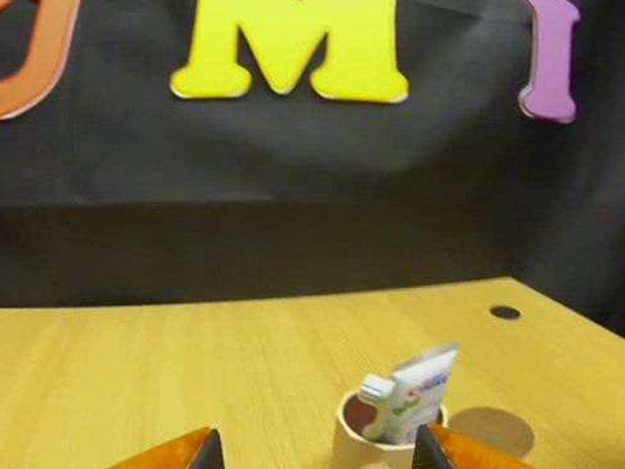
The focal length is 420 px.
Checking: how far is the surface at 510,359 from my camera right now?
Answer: Approximately 417 mm
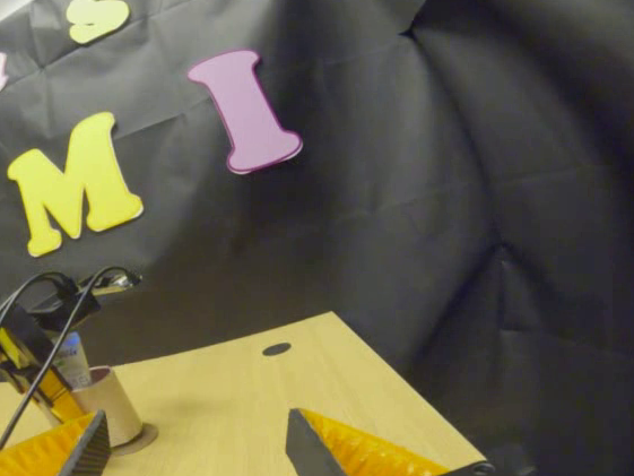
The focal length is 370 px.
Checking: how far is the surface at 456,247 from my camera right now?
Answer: Approximately 704 mm
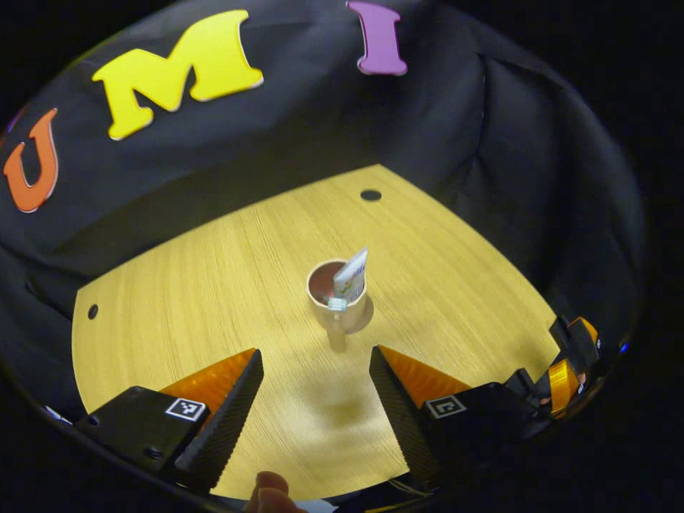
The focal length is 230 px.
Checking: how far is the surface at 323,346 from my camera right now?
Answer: Approximately 287 mm
